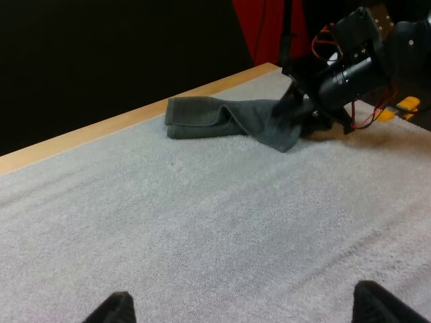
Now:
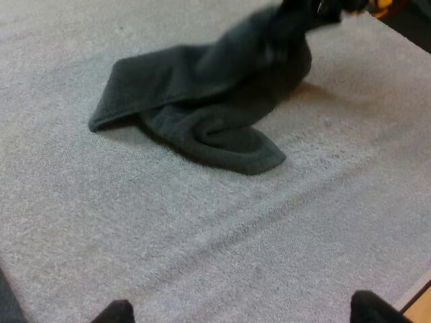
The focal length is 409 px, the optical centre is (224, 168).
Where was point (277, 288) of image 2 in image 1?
out of view
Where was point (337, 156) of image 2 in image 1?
[393, 266]
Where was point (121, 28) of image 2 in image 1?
[172, 164]
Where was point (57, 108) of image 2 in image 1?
[120, 246]
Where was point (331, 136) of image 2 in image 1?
[383, 245]
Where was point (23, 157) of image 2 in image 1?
[93, 298]
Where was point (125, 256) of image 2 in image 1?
out of view
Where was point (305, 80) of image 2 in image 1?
hidden
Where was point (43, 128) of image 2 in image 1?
[109, 267]
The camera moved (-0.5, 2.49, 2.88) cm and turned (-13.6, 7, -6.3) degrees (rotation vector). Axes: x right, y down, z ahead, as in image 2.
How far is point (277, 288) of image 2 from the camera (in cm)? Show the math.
In image 1: out of view, so can't triangulate
Depth ≈ 34.7 cm
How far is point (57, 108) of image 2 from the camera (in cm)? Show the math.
In image 1: (120, 246)
Lens distortion: small
With the camera's turn undone = (120, 246) rotated by (13.6, -7, 6.3) degrees = (64, 134)
Shift in y = 134 − 108 = 26 px
Pixels from centre = 134 − 168 = -34 px
Depth = (focal length × move down − pixels from centre × move ahead) / shift = (409 × 2.49 − (-34) × 2.88) / 26 = (1018.41 − (-97.92)) / 26 = 1116.33 / 26 = 42.9 cm
